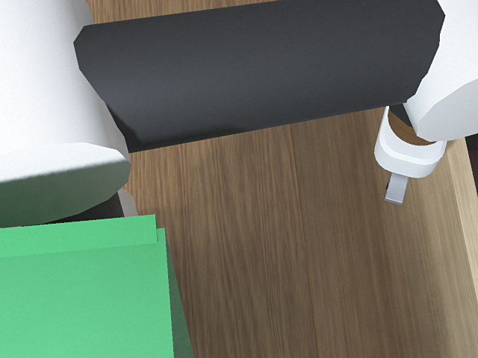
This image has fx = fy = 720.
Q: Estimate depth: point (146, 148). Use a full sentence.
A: The estimated depth of point (146, 148) from the camera is 40.3 centimeters.
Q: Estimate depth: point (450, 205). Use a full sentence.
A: The estimated depth of point (450, 205) from the camera is 67.2 centimeters.
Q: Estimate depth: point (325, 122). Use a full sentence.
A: The estimated depth of point (325, 122) from the camera is 131.3 centimeters.
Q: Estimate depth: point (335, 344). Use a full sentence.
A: The estimated depth of point (335, 344) from the camera is 135.0 centimeters.
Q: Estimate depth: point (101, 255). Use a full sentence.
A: The estimated depth of point (101, 255) from the camera is 29.6 centimeters.
